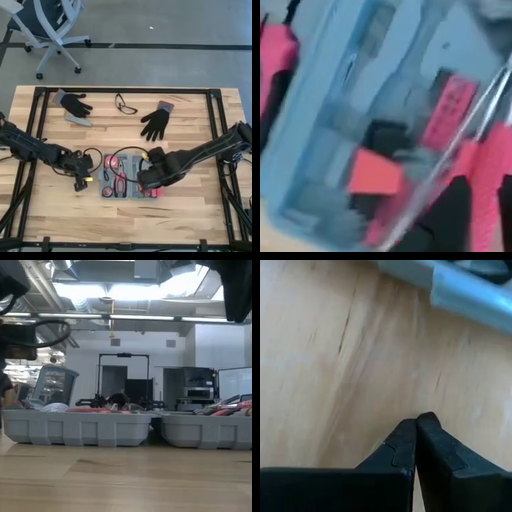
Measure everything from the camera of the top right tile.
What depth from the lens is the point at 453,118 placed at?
22.4 centimetres

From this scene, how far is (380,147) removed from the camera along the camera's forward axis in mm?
229

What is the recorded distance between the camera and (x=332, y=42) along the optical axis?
22.9cm

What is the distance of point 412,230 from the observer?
72 millimetres

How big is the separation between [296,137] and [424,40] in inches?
3.84

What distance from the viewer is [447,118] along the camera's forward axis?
0.23 m

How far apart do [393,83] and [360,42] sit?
0.03m

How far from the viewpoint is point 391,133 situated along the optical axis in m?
0.23

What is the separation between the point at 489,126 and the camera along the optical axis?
21.6 centimetres

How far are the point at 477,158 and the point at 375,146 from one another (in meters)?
0.06

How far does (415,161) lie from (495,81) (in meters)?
0.07

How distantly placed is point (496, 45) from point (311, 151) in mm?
132

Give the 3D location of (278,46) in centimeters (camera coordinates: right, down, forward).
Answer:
(-6.1, -4.7, 23.3)

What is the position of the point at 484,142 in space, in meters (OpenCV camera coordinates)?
(0.057, 0.009, 0.210)

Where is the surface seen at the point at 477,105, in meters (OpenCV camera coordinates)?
(0.056, -0.013, 0.221)

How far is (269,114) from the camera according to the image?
9.37 inches

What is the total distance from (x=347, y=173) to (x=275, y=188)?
0.146ft

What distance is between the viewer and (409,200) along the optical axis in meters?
0.22
